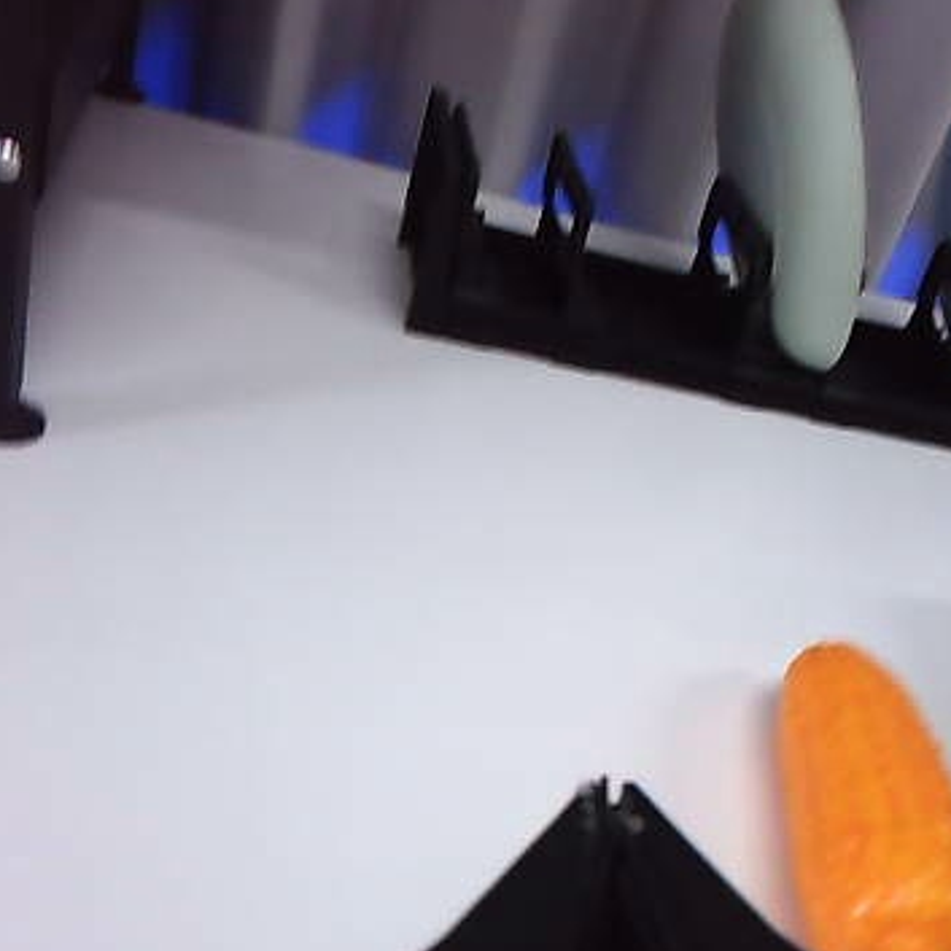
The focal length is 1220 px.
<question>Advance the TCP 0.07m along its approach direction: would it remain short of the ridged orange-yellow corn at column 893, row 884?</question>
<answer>yes</answer>
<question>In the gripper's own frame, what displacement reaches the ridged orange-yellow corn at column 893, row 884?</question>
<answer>70mm right, 105mm down, 142mm forward</answer>
